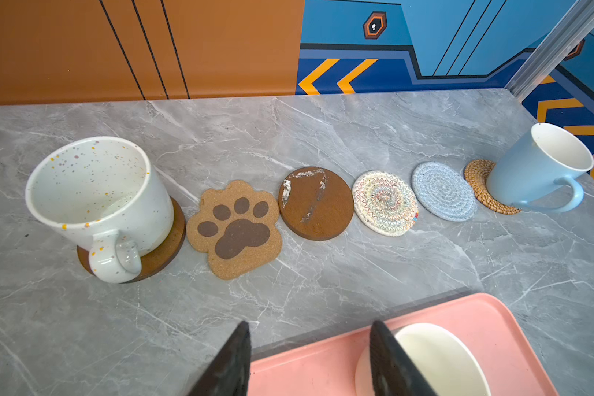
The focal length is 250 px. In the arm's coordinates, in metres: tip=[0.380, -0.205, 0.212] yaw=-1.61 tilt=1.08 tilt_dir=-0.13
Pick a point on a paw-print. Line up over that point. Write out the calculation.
Paw-print: at (233, 232)
Spot straight below the gripper: (277, 364)
Error right in the image ≈ -0.065 m
Error up in the image ≈ 0.131 m
Image right, in the arm's axes = (cos(yaw), sin(yaw)) = (cos(-1.61), sin(-1.61)) = (-0.039, -0.999)
Image up, in the arm's axes = (-sin(yaw), cos(yaw)) = (0.999, -0.039)
Move = error right * image right + error up * image up = -0.065 * (-0.039, -0.999) + 0.131 * (0.999, -0.039) = (0.133, 0.060) m
Target = tip + move = (0.380, -0.205) + (0.133, 0.060) = (0.513, -0.145) m
Distance to move = sqrt(0.133^2 + 0.060^2) = 0.146 m
Already lined up (within 0.02 m)? 0.146 >= 0.02, so no
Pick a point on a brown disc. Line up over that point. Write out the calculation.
Brown disc: at (316, 201)
Spot straight below the gripper: (277, 364)
Error right in the image ≈ 0.041 m
Error up in the image ≈ 0.180 m
Image right, in the arm's axes = (cos(yaw), sin(yaw)) = (cos(-1.61), sin(-1.61)) = (-0.039, -0.999)
Image up, in the arm's axes = (-sin(yaw), cos(yaw)) = (0.999, -0.039)
Move = error right * image right + error up * image up = 0.041 * (-0.039, -0.999) + 0.180 * (0.999, -0.039) = (0.178, -0.048) m
Target = tip + move = (0.380, -0.205) + (0.178, -0.048) = (0.558, -0.253) m
Distance to move = sqrt(0.178^2 + (-0.048)^2) = 0.184 m
Already lined up (within 0.02 m)? 0.184 >= 0.02, so no
